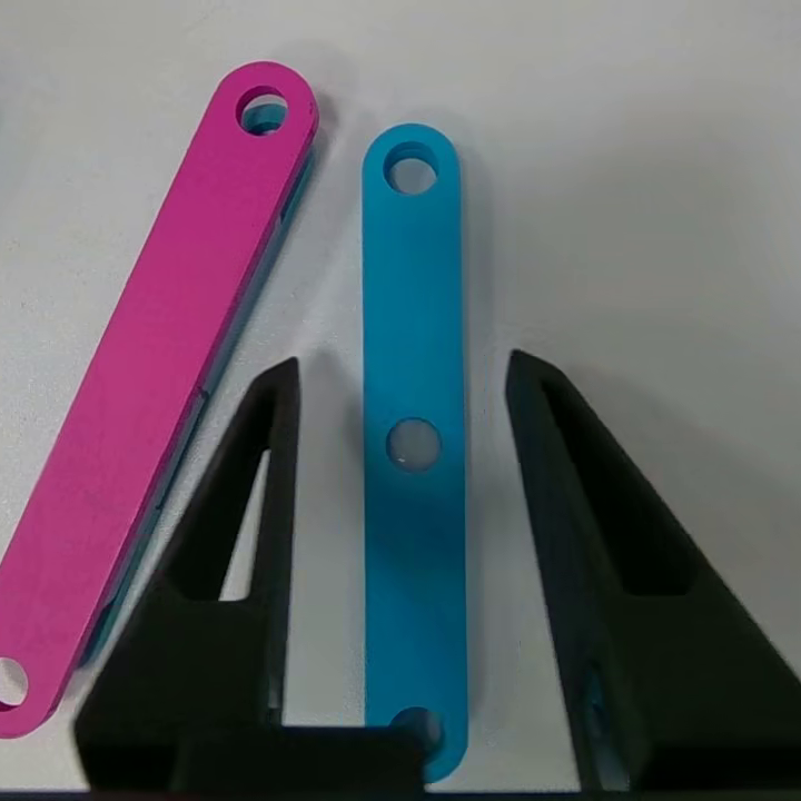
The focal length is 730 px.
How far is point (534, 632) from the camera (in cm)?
13.0
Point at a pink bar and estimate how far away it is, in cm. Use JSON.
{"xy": [154, 367], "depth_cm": 12.9}
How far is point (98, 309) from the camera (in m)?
0.143
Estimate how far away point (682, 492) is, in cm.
13.0
